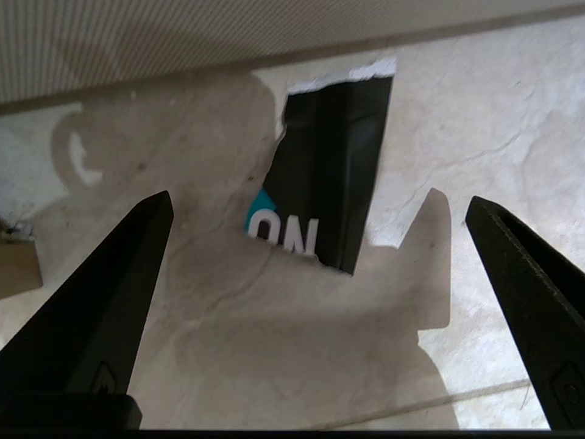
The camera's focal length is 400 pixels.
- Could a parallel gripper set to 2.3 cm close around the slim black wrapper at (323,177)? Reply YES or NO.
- NO
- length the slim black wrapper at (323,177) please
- around 5.3 cm
